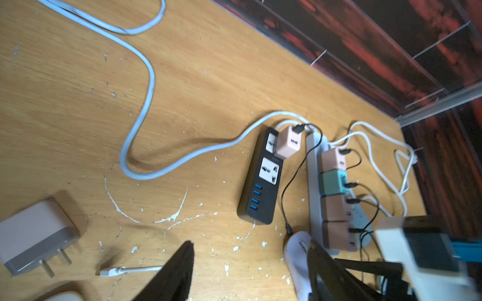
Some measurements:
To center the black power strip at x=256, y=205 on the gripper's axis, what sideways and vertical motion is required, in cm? 2 cm to the right, 9 cm down.
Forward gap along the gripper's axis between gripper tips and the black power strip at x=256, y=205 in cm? 13 cm.
